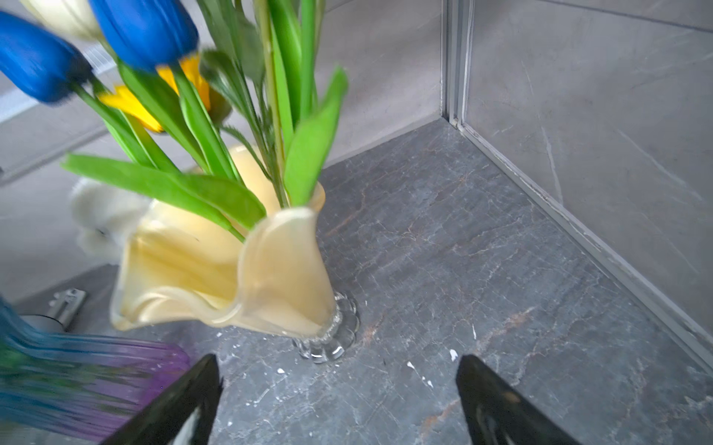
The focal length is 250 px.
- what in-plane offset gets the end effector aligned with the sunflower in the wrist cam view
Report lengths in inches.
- left 5.3 inches; up 3.2 inches
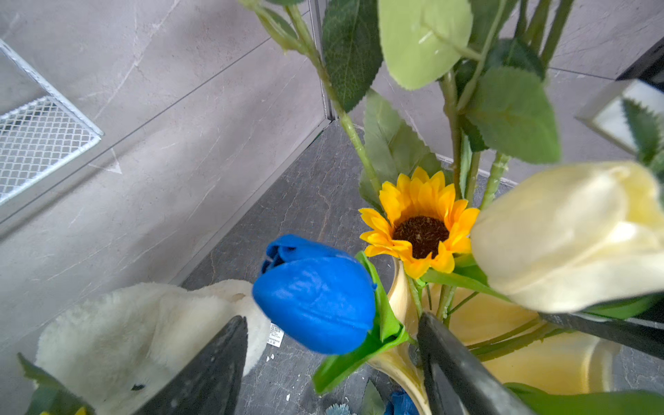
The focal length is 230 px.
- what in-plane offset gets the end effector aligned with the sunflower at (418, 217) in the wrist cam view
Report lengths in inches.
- right 2.4 inches; up 0.2 inches
